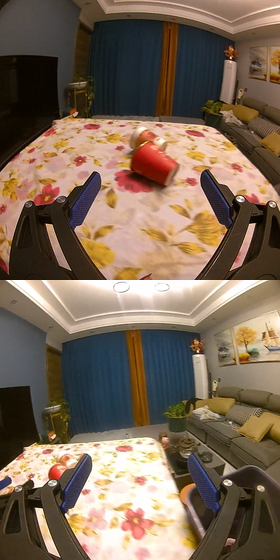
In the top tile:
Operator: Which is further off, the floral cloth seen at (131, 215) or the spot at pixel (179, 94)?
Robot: spot at pixel (179, 94)
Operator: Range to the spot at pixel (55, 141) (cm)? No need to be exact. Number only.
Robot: 39
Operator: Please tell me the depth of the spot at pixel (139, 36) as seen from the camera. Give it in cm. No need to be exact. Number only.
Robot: 225
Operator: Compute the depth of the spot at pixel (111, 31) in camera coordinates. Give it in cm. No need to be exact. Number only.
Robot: 217
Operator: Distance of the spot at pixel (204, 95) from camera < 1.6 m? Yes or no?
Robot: No.
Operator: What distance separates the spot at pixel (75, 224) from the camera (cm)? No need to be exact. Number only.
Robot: 6
